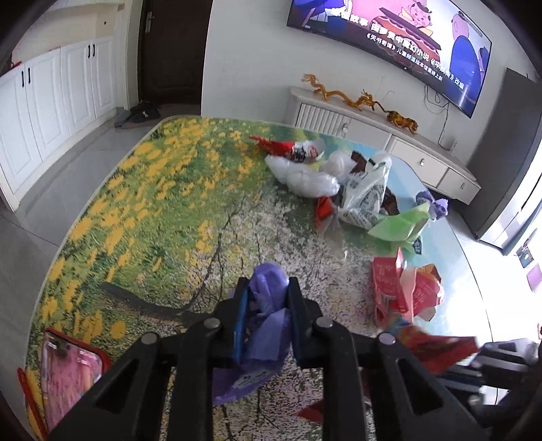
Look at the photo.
Prompt: Check if the surface at <218, 227> is closer to camera than the surface at <143, 295>.
Response: nope

Prompt: Tell me how far into the scene the surface at <338, 80> sits, measured from the camera. Answer in centimeters. Leave out the unit.
Response: 100.4

Prompt: Please determine how far apart the surface at <338, 80> and the surface at <143, 295> are. Answer in centimeters. Leave out the unit.
Response: 141.1

